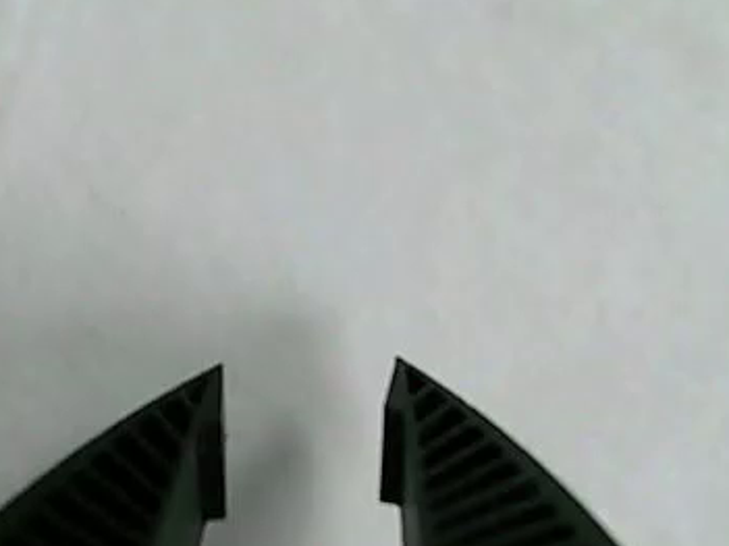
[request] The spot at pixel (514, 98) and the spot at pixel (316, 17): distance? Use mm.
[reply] 38 millimeters
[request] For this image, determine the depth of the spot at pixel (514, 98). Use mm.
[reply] 165 millimeters
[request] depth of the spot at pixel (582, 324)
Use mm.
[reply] 159 millimeters
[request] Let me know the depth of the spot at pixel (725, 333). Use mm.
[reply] 159 millimeters
